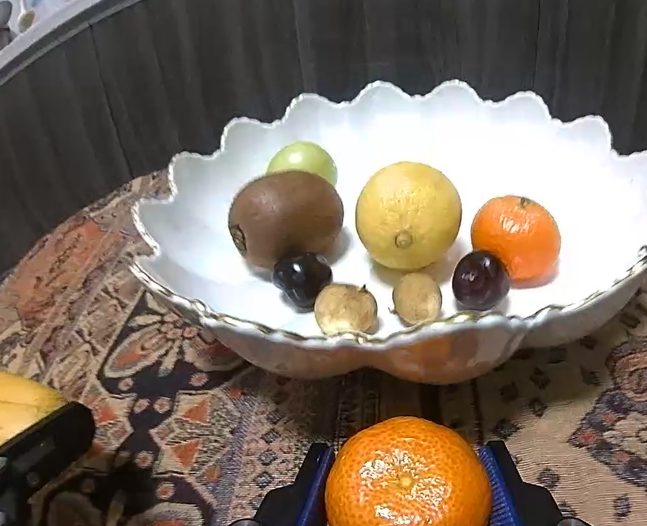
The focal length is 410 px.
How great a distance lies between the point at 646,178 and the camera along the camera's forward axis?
160 millimetres

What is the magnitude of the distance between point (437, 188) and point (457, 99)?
0.159 m

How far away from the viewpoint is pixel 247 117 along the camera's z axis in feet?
2.325

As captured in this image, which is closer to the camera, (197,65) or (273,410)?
(273,410)

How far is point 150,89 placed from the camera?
2.239ft

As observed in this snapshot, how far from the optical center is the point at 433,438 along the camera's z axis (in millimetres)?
89

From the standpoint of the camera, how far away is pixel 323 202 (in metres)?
0.212

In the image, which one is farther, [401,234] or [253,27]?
[253,27]

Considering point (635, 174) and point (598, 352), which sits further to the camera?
point (635, 174)

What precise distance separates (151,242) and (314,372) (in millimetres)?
108

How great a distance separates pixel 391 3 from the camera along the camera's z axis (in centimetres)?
56.0

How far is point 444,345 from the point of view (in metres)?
0.097

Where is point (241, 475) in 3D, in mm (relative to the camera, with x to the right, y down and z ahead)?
(-36, 80, 142)

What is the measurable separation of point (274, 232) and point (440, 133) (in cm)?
17.3

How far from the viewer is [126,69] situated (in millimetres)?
658

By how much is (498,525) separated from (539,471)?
5.5 cm

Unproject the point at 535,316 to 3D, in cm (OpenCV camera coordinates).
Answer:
(5.9, 1.4, 10.1)

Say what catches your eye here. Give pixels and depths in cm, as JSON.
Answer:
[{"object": "bowl", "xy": [598, 155], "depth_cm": 20.6}]
